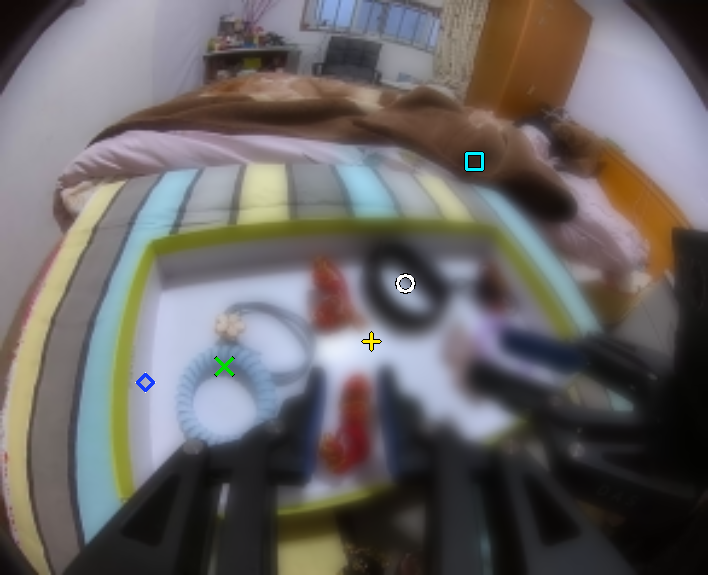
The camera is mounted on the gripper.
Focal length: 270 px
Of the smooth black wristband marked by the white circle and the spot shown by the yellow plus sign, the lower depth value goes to the spot shown by the yellow plus sign.
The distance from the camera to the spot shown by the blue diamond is 4 inches.
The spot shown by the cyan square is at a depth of 19 inches.
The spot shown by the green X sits 5 inches from the camera.
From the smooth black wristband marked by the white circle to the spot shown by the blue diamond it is 7 inches.
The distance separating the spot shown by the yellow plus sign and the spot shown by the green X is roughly 3 inches.
